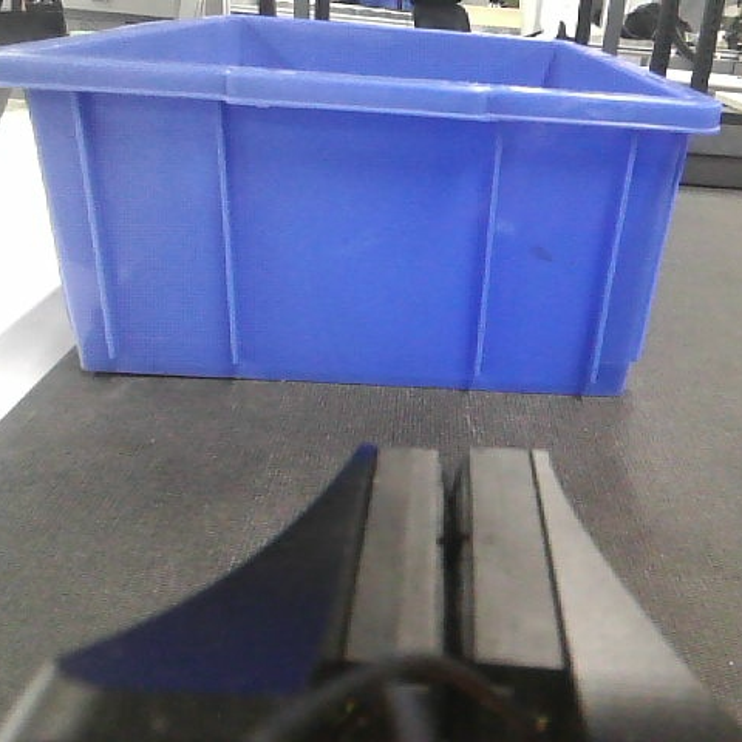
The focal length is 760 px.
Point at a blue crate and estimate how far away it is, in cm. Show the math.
Pixel: (360, 215)
Edges: (46, 188), (670, 217)
Size in the image = sqrt((670 - 46)**2 + (217 - 188)**2) = 625 px
Actual size ~ 31.4 cm
Depth = focal length * actual size / size in the image = 760 * 31.4 / 625 = 38.2 cm
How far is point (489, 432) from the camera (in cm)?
40.4
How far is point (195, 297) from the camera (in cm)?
40.8
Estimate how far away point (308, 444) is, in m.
0.380
